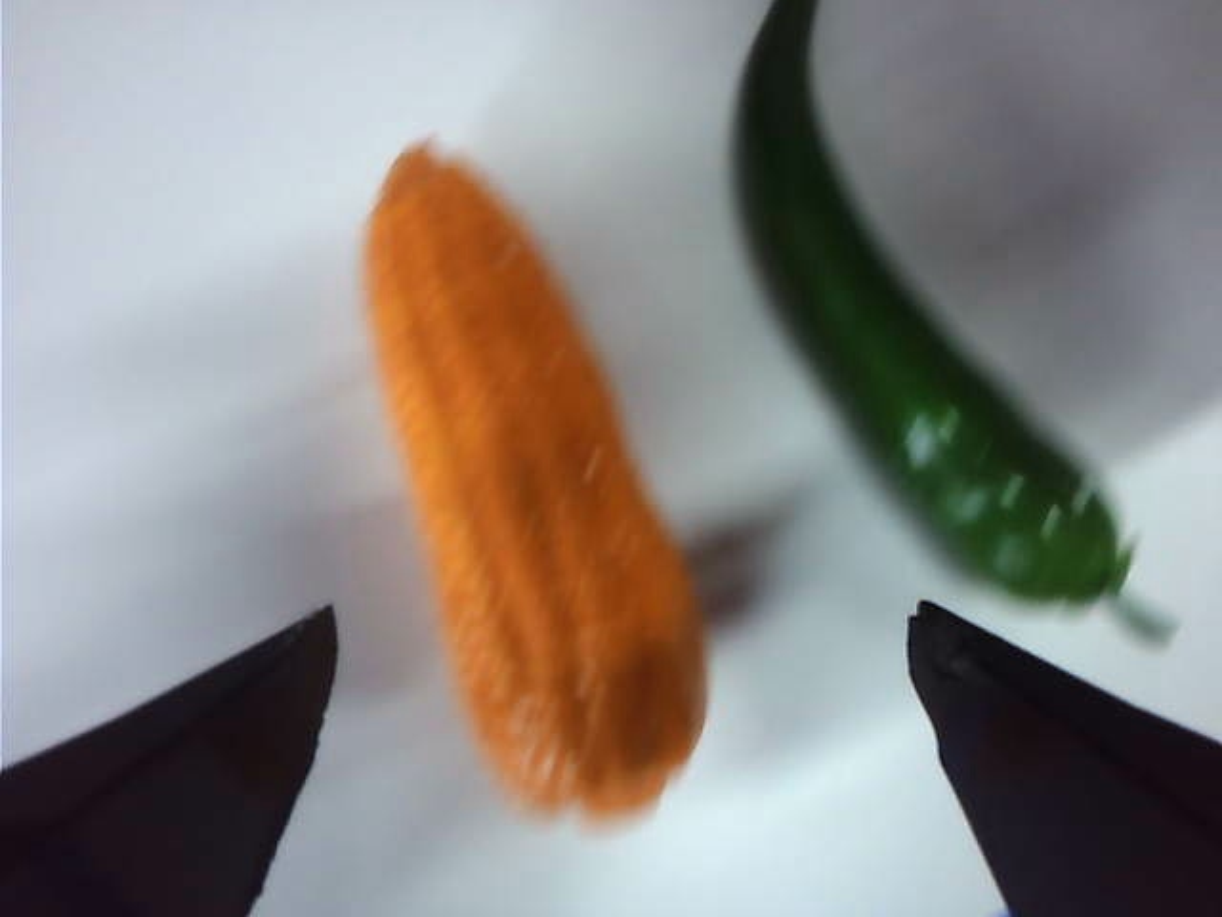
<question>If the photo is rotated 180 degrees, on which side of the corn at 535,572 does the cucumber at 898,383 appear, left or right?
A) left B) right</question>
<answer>A</answer>
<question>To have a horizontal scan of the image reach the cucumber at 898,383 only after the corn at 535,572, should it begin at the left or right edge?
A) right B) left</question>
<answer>B</answer>
